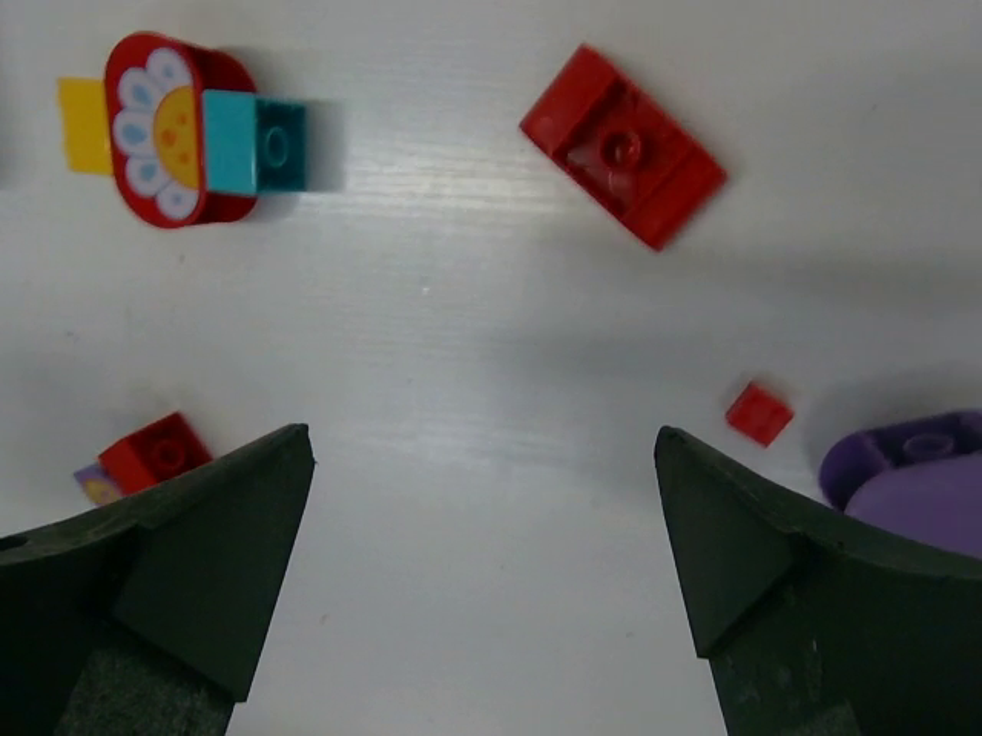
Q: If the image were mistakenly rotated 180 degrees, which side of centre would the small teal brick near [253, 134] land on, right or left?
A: Right.
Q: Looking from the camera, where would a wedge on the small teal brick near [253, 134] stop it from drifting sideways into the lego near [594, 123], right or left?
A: Right.
